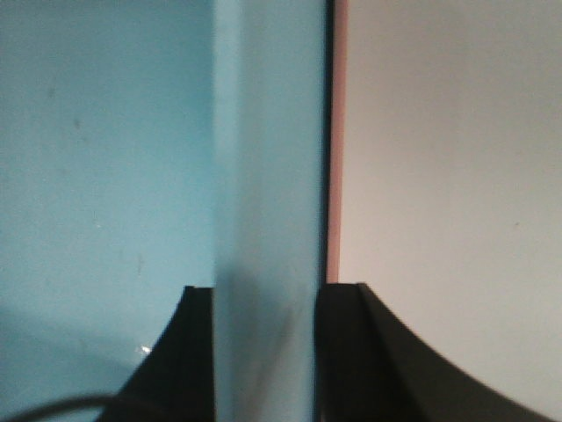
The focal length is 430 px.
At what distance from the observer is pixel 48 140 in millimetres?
217

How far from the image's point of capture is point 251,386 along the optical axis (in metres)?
0.09

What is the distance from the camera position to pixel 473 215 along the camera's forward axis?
0.725 feet

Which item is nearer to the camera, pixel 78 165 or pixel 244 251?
pixel 244 251

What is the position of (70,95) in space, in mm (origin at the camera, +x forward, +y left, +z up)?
(203, 97, 47)

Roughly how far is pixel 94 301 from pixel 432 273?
0.586 feet

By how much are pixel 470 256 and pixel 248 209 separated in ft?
0.56

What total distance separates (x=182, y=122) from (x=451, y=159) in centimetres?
13.2

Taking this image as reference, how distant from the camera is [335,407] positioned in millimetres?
70

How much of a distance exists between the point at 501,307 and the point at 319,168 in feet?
0.42

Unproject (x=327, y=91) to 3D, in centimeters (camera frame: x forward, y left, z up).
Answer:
(20.7, -2.3, 5.0)

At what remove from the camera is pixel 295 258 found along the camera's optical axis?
0.13 meters

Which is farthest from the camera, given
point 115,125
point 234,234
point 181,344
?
point 115,125

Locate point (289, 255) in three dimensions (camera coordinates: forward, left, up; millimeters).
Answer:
(120, -3, -16)

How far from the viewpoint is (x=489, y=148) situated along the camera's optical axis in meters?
0.21

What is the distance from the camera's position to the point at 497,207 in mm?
218

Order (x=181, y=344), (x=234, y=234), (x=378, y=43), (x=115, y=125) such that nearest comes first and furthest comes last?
(x=181, y=344), (x=234, y=234), (x=115, y=125), (x=378, y=43)

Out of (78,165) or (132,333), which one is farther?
(132,333)

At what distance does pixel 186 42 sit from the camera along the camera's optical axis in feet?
0.67

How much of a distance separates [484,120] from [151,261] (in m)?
0.17

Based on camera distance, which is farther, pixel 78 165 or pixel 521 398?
pixel 521 398

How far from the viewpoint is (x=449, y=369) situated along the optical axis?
7.4 cm

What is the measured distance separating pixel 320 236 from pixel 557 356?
0.14 metres
